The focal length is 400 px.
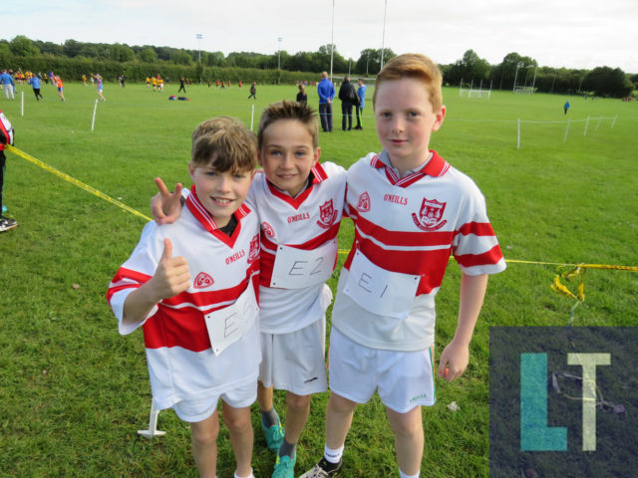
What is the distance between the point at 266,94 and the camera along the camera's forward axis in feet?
125

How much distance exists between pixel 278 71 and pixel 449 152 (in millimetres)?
57279

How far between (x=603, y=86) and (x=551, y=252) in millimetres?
85426

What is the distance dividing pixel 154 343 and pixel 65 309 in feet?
8.92

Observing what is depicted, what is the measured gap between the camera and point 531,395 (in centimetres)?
296

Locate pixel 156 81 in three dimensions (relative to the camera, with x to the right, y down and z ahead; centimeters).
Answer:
(-1586, -1538, 3850)

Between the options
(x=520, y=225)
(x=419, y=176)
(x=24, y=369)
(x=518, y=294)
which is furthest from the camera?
(x=520, y=225)

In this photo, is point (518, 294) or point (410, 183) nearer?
point (410, 183)

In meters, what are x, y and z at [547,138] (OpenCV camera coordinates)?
(8.70, -3.81, 15.05)

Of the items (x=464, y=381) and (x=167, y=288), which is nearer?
(x=167, y=288)

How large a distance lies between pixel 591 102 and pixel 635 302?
6225 cm

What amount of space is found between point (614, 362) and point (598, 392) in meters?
0.51

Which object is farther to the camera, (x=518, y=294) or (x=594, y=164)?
(x=594, y=164)

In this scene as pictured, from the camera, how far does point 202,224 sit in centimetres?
164

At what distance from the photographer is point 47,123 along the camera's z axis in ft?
45.6

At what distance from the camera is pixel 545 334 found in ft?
12.0

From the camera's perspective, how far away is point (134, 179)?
7.67 m

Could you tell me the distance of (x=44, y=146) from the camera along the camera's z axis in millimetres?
10133

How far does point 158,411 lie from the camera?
8.14 feet

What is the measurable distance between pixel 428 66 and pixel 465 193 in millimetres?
536

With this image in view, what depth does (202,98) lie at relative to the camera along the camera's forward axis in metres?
31.2

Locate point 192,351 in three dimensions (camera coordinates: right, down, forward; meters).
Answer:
(-0.54, 0.48, 1.71)

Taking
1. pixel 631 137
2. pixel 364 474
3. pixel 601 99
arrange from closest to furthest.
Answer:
pixel 364 474 < pixel 631 137 < pixel 601 99
